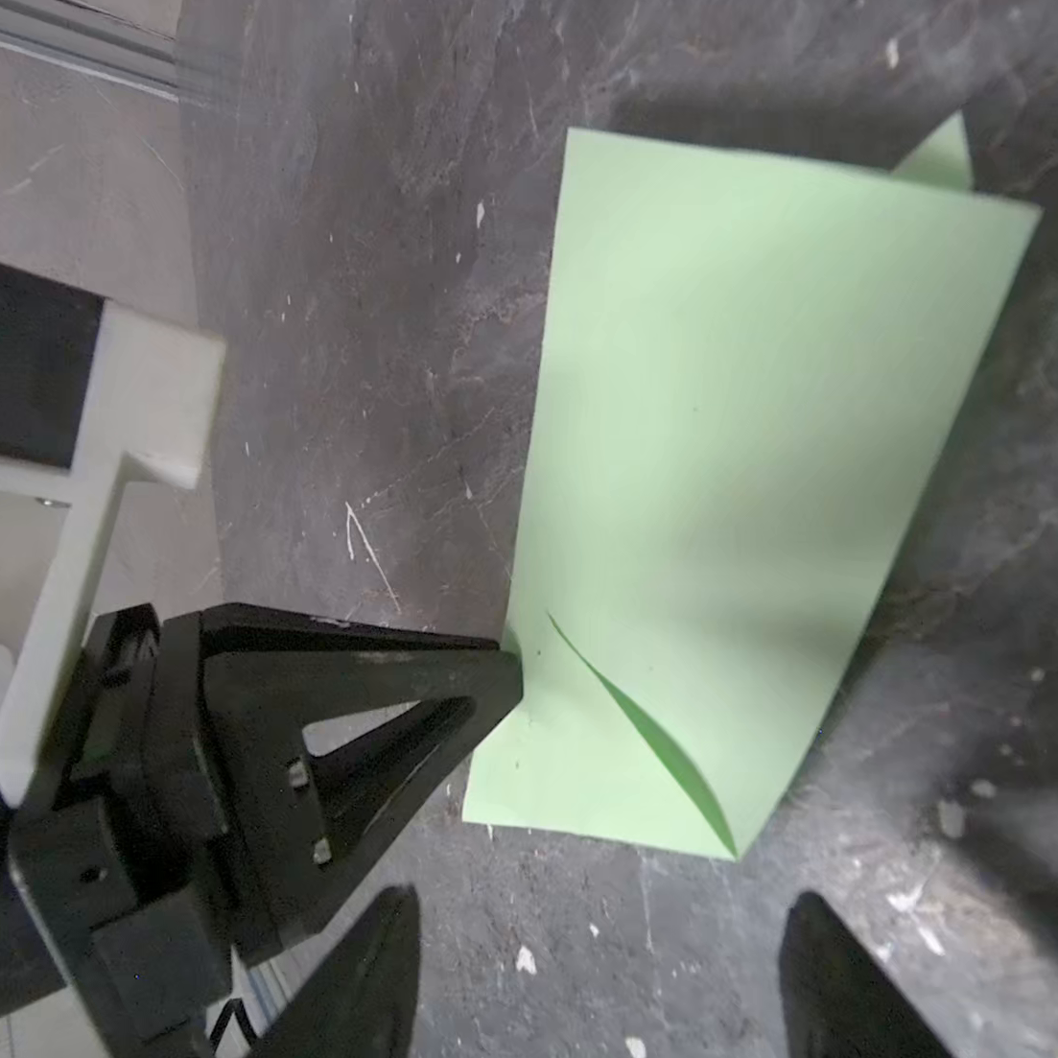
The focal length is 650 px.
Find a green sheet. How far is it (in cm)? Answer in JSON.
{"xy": [777, 299], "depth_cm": 11.0}
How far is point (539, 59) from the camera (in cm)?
16.3
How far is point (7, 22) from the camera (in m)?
0.522
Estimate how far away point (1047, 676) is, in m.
0.089
